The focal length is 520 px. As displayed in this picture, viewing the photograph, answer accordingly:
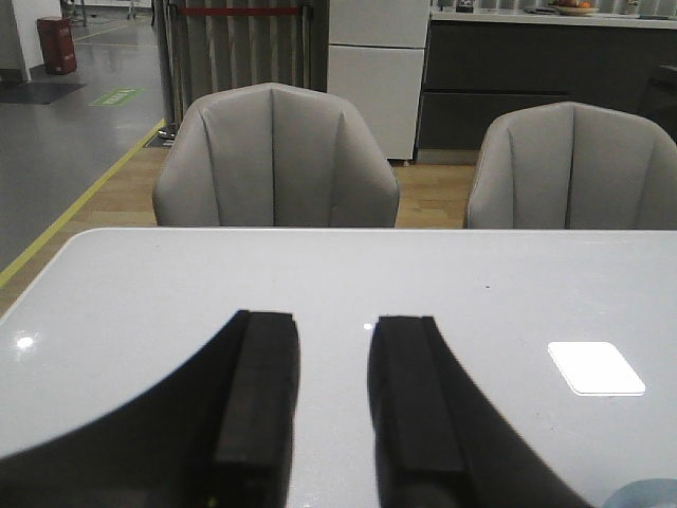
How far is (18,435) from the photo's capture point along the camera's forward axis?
0.477 meters

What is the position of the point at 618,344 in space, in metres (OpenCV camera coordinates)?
(0.334, 0.137, 0.626)

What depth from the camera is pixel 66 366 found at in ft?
1.836

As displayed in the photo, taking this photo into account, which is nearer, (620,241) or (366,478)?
(366,478)

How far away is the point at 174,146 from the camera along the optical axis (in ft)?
3.391

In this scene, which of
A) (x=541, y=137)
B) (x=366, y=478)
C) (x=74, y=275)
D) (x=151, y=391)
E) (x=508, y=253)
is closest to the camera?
(x=151, y=391)

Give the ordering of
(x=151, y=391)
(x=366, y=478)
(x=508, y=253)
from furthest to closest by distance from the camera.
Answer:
(x=508, y=253)
(x=366, y=478)
(x=151, y=391)

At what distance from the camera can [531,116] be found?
106.5 centimetres

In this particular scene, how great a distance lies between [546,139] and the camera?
104.9cm

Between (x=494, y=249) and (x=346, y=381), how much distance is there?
0.392m

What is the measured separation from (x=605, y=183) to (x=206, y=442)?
3.688ft

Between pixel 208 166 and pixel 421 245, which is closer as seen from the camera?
pixel 421 245

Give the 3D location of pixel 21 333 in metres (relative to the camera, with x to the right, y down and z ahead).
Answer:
(-0.367, 0.119, 0.604)

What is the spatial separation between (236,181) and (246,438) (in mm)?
1038

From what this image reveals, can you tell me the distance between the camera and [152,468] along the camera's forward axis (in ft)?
0.204

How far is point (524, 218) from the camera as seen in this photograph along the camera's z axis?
1056 millimetres

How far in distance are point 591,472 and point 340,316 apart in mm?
313

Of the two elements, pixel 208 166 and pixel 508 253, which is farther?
pixel 208 166

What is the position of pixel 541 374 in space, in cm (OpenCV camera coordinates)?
(22.2, 15.8, 57.5)

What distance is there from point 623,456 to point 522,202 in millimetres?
636

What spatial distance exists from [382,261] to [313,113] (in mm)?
451

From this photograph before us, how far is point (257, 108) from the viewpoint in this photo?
43.20 inches

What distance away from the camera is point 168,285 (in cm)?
70.6
